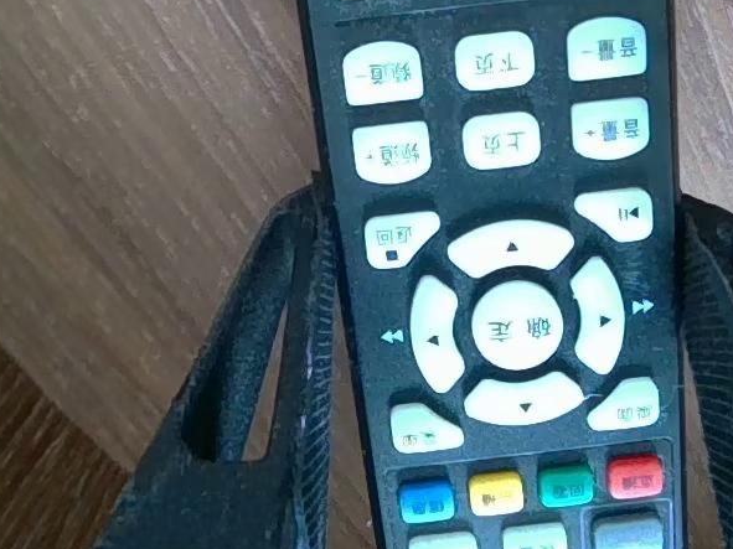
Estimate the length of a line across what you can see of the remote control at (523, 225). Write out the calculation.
Real size ~ 4.5 cm
Edges: (337, 232), (673, 220)
Size in the image = sqrt((673 - 337)**2 + (232 - 220)**2) = 336 px
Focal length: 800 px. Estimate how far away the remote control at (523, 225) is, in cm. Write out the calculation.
Depth = focal length * real size / size in the image = 800 * 4.5 / 336 = 10.7 cm
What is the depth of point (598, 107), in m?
0.104
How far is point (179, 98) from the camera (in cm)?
14.0
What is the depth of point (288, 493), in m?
0.073
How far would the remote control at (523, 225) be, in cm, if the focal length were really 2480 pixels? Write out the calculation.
Depth = focal length * real size / size in the image = 2480 * 4.5 / 336 = 33.2 cm
